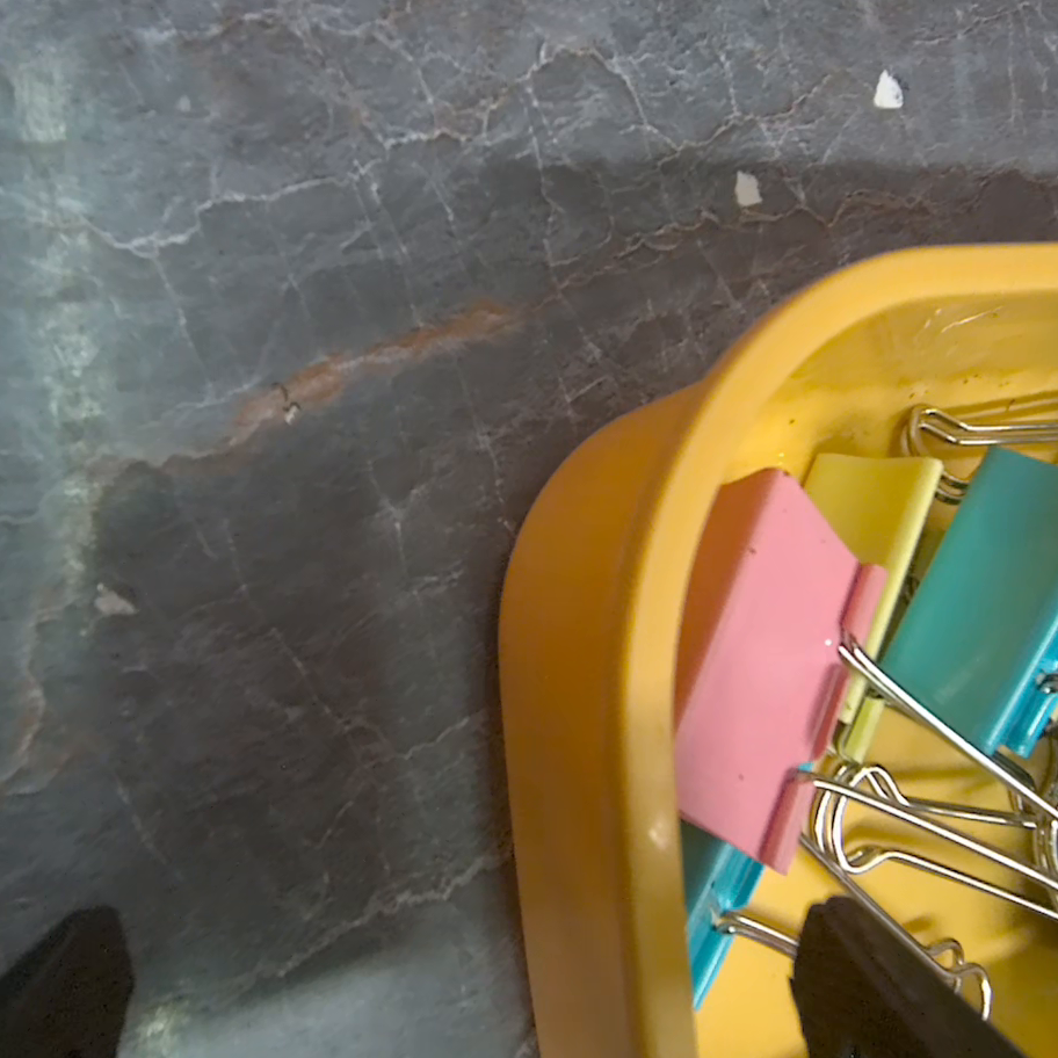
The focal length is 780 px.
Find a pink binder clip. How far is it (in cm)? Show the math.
Location: (784, 587)
Opposite edges: (703, 829), (813, 502)
Size in pixels = √((813 − 703)² + (829 − 502)²) = 345 px
Real size ≈ 5.1 cm
Distance = focal length × real size ÷ size in pixels = 780 × 5.1 ÷ 345 = 11.5 cm
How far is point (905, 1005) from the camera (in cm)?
7.4
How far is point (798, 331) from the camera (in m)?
0.086
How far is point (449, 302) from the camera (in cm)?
14.4
